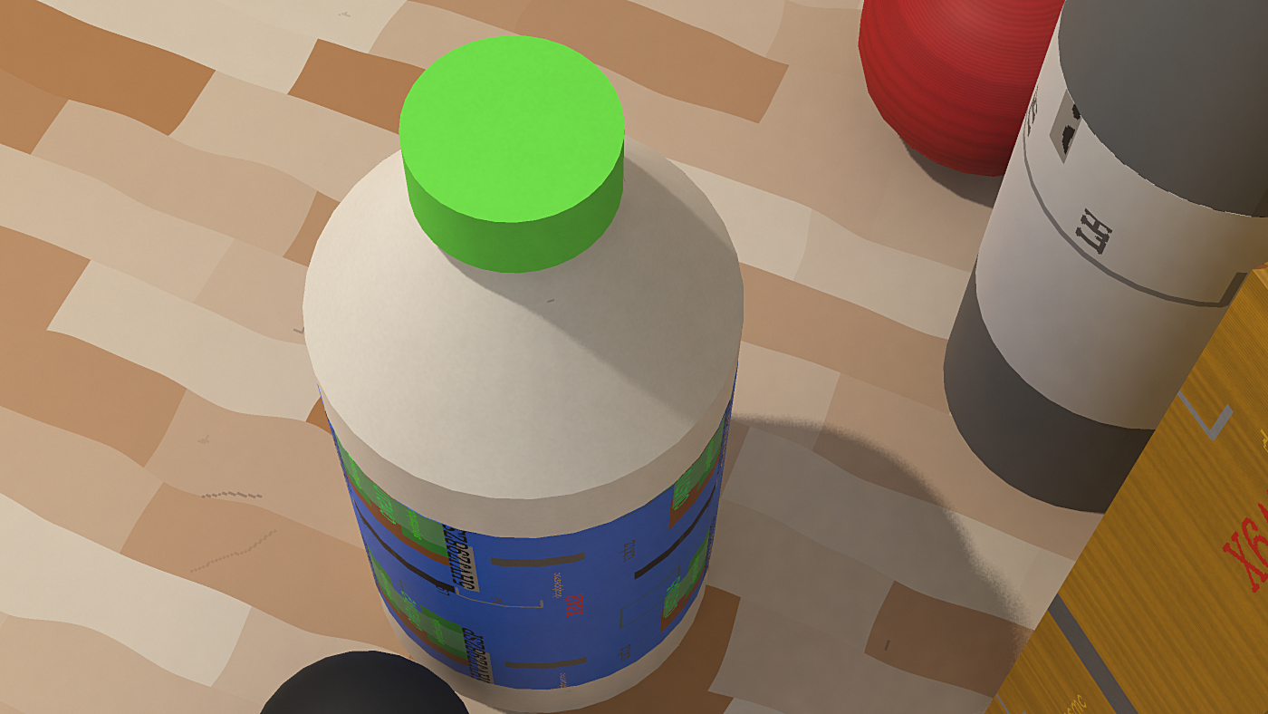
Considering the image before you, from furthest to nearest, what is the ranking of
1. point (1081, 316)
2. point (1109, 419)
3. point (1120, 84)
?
point (1109, 419)
point (1081, 316)
point (1120, 84)

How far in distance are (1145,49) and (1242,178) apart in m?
0.026

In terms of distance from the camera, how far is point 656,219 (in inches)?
10.88

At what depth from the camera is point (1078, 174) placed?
1.005 feet

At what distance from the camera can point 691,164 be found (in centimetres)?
43.0

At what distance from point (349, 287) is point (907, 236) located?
0.579ft

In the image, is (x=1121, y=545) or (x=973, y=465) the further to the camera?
(x=973, y=465)

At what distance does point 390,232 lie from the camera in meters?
0.272

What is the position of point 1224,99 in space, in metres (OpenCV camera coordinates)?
(0.084, -0.037, 0.270)

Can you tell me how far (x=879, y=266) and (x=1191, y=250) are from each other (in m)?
0.122

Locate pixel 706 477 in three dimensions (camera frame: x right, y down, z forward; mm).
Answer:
(12, 20, 312)

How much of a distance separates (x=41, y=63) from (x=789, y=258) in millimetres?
179

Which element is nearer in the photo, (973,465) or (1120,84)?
(1120,84)

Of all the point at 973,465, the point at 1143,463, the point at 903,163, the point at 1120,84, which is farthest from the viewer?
the point at 903,163

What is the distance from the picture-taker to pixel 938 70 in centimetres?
39.1

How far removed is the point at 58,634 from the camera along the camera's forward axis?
1.233 feet

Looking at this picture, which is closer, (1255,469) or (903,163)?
(1255,469)

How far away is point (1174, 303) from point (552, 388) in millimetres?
112

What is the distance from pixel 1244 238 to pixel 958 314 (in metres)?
0.102

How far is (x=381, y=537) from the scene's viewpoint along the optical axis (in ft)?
1.042

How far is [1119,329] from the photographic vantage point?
0.328m

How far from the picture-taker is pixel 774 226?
42.3 cm

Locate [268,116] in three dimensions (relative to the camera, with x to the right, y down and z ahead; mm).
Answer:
(-84, -55, 434)
